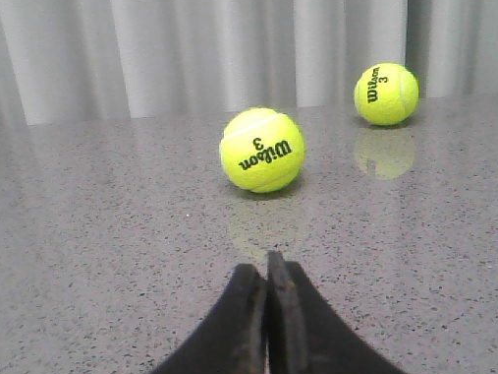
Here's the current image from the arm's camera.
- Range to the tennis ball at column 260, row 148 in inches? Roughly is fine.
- ~14 inches
